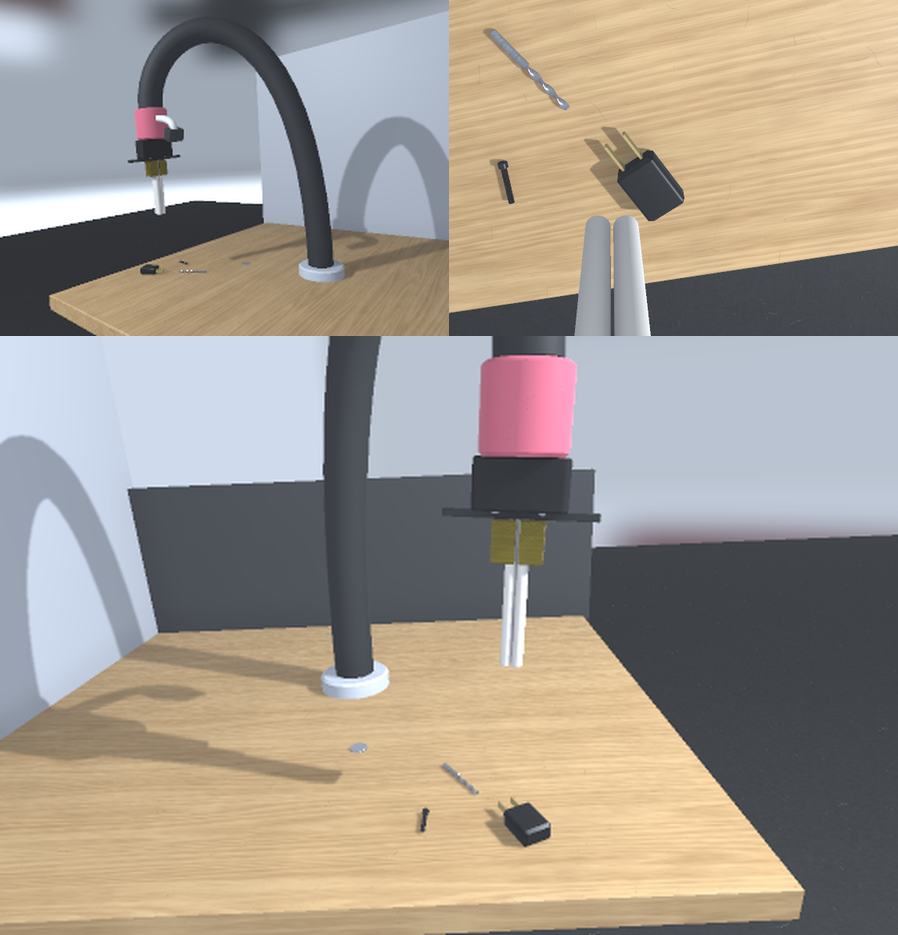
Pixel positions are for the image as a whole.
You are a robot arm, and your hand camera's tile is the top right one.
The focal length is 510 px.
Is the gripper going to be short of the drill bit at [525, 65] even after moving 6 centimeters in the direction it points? Yes
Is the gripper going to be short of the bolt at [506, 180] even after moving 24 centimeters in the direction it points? No
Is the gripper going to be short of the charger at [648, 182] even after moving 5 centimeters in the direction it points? Yes
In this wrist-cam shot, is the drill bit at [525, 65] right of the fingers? No
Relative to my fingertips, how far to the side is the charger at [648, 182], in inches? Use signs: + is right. 0.8
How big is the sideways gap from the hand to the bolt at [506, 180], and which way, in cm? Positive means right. -6.3
